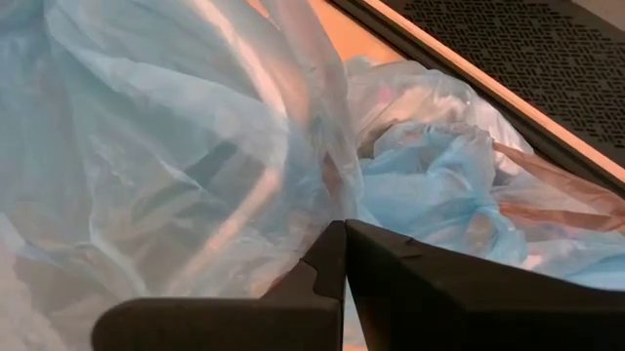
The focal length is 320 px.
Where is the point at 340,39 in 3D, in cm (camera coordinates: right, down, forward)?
(3.5, -18.1, 41.3)

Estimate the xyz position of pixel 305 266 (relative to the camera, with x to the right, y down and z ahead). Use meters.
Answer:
(-0.002, 0.020, 0.072)

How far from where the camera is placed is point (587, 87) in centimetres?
60.7

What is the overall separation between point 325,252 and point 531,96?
711mm

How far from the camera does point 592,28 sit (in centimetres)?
62.3

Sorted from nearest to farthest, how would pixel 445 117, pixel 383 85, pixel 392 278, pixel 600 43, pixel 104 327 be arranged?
pixel 104 327, pixel 392 278, pixel 445 117, pixel 383 85, pixel 600 43

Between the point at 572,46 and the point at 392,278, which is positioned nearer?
the point at 392,278

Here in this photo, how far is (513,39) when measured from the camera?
64.0 centimetres

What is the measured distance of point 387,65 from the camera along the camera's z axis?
0.363m

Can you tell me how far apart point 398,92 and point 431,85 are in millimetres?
33

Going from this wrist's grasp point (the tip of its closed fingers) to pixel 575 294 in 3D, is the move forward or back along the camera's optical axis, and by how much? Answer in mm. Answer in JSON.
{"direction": "back", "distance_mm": 65}

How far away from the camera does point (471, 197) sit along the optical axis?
8.49 inches

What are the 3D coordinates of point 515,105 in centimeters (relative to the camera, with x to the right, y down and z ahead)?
(23.3, -8.3, 36.2)

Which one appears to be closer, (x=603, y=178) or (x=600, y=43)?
(x=603, y=178)

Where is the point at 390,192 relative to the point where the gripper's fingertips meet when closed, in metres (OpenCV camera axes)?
(0.042, -0.008, 0.110)

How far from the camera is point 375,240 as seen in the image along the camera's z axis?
79mm

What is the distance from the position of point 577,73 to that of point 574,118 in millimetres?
93

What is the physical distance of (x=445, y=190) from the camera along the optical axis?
214mm

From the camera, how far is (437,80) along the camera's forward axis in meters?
0.325

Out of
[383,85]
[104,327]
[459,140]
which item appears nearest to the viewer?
[104,327]

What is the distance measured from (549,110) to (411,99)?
460 mm

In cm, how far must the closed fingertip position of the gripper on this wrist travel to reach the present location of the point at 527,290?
6.5

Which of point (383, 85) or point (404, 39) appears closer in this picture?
point (383, 85)

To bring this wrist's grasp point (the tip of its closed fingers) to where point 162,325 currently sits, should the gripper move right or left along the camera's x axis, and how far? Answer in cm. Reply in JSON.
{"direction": "left", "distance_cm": 2.8}

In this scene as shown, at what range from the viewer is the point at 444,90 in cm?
31.7

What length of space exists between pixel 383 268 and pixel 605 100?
2.538 feet

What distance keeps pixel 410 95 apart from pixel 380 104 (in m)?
0.032
